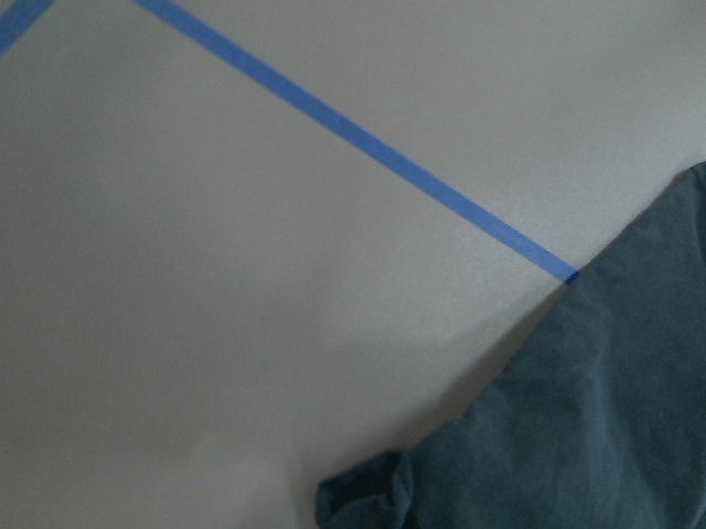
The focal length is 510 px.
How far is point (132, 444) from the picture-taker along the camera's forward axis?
0.615 ft

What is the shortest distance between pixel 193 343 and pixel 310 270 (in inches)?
2.26

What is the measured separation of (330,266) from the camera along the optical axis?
229mm

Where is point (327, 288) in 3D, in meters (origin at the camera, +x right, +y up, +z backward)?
(-0.012, -0.009, -0.226)

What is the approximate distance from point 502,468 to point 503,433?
1.5cm

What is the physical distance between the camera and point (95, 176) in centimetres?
20.6

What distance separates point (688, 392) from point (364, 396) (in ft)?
0.612

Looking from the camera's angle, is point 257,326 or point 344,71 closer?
point 257,326

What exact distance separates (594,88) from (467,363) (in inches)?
7.75

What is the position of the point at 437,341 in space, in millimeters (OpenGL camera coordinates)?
(38, -34, -236)

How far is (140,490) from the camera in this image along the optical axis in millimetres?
185

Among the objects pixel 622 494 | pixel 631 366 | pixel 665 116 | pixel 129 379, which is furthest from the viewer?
pixel 665 116

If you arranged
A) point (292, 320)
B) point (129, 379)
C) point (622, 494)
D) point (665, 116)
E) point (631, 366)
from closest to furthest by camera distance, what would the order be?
point (129, 379) → point (292, 320) → point (622, 494) → point (631, 366) → point (665, 116)

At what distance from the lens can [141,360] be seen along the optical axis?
195mm

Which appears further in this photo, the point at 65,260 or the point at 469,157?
the point at 469,157

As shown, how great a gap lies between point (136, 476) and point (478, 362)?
0.150 m

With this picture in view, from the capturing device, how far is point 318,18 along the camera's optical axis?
0.260 metres

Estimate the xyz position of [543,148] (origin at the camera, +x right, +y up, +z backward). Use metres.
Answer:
(0.106, 0.067, -0.288)

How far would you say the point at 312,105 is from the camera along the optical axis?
0.246 m

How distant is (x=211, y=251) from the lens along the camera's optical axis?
0.213 meters

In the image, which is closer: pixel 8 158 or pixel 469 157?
pixel 8 158

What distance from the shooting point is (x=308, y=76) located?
0.249m

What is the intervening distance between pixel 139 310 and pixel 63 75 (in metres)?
0.104
